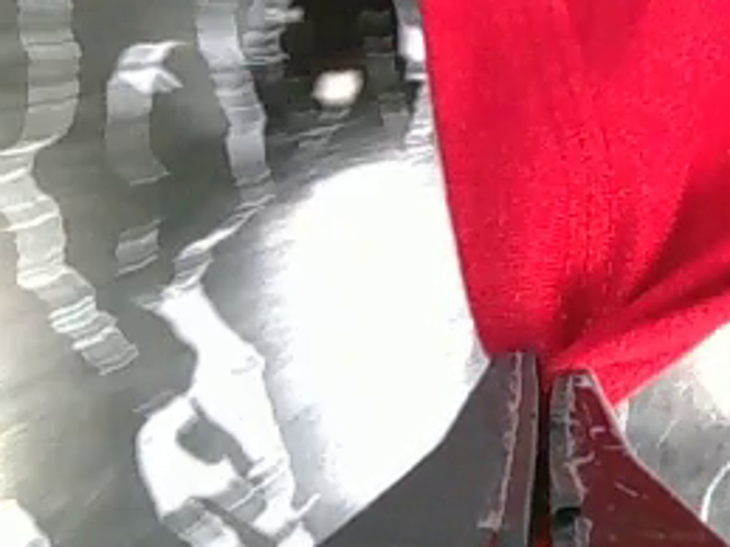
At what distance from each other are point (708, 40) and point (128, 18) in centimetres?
11.4

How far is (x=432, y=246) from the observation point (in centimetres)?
25.1

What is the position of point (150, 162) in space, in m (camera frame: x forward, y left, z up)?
(0.234, 0.042, 0.023)

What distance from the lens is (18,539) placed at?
0.816 feet

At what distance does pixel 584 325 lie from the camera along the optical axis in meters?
0.161

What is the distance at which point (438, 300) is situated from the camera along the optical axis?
25.5cm

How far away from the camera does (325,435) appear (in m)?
0.258

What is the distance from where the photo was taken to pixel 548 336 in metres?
0.157

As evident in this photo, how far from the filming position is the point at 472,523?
8.9 cm

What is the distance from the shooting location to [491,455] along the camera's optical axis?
106mm

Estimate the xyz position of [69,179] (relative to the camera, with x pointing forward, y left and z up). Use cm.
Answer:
(23.2, 5.8, 1.9)

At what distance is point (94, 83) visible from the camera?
0.228m

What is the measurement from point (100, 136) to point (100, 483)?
7.5cm

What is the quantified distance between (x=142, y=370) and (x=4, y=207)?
0.044 m

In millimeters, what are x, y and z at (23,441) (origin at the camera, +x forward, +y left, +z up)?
(244, 69, -35)
